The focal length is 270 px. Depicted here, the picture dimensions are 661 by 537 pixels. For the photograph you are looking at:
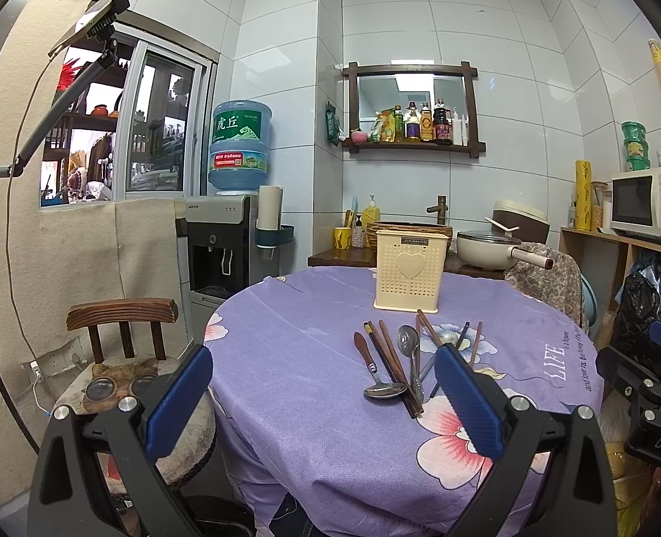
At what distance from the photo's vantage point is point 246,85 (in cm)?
113.6

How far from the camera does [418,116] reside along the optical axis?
1.214 m

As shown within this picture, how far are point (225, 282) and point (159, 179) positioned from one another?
549 millimetres

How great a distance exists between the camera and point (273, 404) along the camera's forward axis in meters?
0.257

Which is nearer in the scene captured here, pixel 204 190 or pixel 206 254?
pixel 206 254

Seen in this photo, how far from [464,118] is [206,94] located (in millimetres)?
1332

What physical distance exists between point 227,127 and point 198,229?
43.5cm

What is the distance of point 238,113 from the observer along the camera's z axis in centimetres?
91.9

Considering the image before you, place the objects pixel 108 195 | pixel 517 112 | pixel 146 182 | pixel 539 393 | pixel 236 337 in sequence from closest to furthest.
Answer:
pixel 539 393 → pixel 236 337 → pixel 108 195 → pixel 146 182 → pixel 517 112

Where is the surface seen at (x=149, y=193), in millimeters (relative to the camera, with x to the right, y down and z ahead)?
(-732, -305, 905)

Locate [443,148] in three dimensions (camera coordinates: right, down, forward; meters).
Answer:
(0.583, -0.613, 1.225)

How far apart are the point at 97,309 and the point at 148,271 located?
0.557 m

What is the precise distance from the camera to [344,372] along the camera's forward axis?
32.5 centimetres

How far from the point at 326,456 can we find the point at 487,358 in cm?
27.0

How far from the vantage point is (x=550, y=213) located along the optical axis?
112.3 centimetres

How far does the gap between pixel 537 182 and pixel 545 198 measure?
0.102m

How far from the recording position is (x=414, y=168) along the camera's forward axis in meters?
1.348

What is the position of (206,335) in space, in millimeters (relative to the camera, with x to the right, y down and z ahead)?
(-197, 107, 398)

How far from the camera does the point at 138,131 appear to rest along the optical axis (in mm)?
810

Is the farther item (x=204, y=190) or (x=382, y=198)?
(x=382, y=198)

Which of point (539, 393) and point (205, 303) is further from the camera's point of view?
point (205, 303)

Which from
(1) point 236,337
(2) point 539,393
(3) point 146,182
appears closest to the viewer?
(2) point 539,393

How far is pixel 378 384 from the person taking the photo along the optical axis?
0.291m
